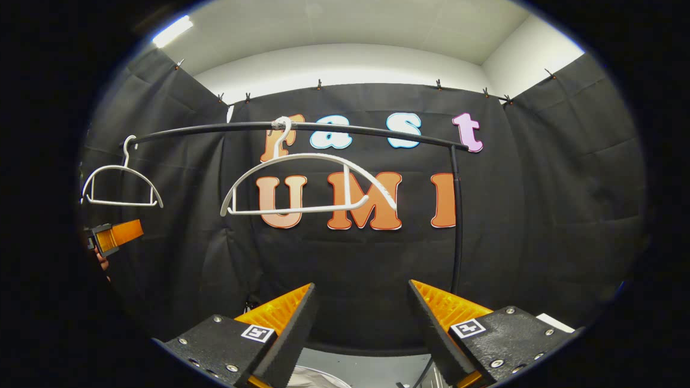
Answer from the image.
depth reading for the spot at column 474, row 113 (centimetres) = 89.4
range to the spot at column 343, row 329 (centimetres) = 84.4
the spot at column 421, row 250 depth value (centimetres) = 86.6
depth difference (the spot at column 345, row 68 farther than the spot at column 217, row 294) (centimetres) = 43.2
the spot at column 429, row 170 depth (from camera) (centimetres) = 92.9
